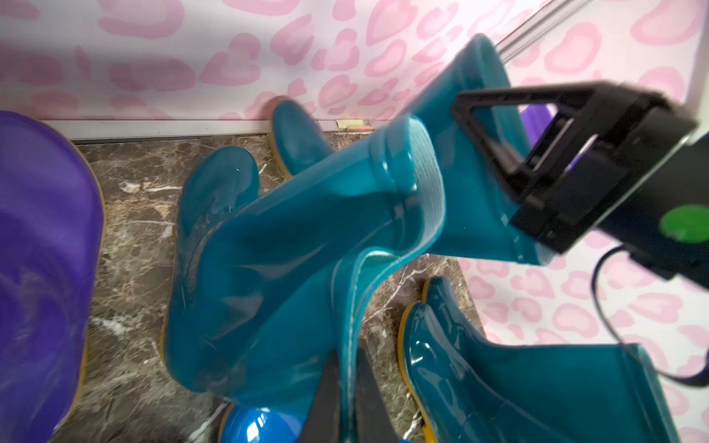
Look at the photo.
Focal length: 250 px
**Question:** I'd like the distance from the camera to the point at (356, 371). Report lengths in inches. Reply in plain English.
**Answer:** In this image, the depth of the point at (356, 371) is roughly 3.2 inches.

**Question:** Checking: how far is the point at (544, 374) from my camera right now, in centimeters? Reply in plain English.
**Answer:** The range from the camera to the point at (544, 374) is 32.7 centimeters.

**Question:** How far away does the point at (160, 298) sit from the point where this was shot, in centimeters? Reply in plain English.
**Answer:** The depth of the point at (160, 298) is 25.5 centimeters.

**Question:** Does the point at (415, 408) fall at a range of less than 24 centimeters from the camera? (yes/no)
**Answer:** No

